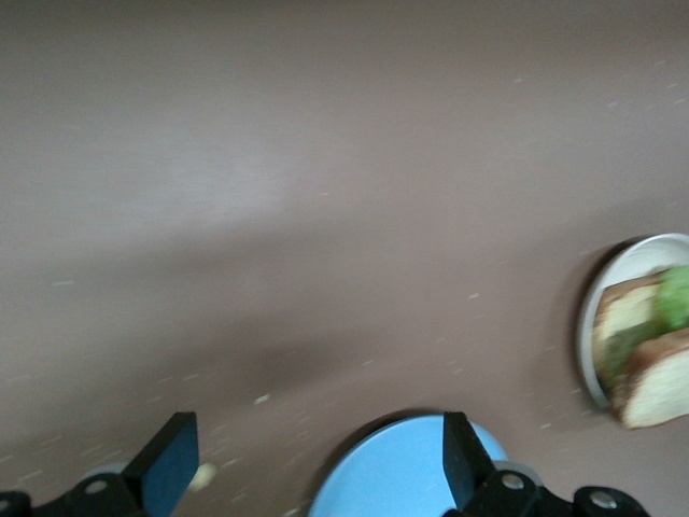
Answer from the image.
| distance to point [523, 443] minus distance to point [355, 231] (m) | 0.079 |
| point [102, 478] observed depth (m) | 0.106 |
| extra camera distance point [182, 77] compared to point [577, 499] (m) | 0.198 |
| point [336, 322] camera range (m) | 0.350 |
| point [6, 159] range from camera (m) | 0.270 |
